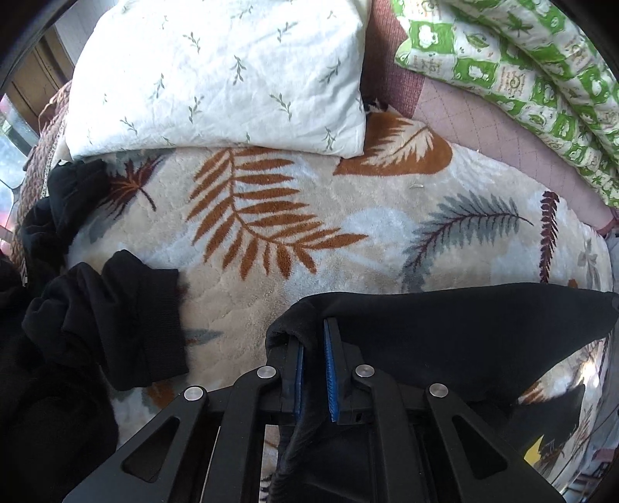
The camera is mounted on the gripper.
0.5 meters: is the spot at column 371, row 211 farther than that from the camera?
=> no
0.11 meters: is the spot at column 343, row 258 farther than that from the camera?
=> yes
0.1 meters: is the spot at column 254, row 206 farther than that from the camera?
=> yes
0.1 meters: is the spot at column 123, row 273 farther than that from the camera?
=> yes
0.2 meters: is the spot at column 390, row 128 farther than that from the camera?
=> yes
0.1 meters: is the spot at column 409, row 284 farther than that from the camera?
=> yes
